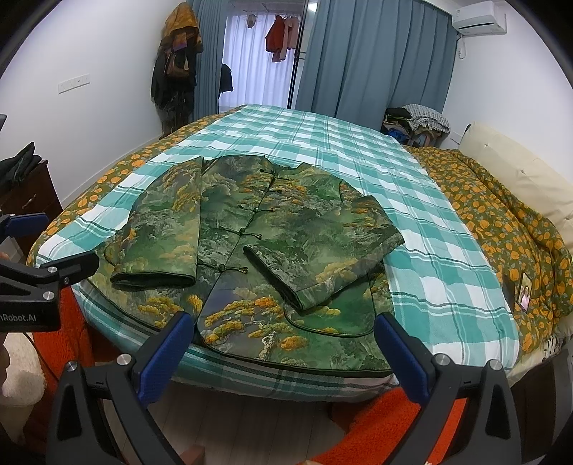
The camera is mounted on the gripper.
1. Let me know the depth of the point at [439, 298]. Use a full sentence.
Along the camera's viewing axis, the point at [439, 298] is 38.2 centimeters out.
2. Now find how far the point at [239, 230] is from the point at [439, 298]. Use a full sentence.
Between the point at [439, 298] and the point at [239, 230], the distance is 45.2 centimeters.
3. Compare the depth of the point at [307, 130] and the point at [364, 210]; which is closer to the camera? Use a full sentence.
In the depth comparison of the point at [307, 130] and the point at [364, 210], the closer one is the point at [364, 210].
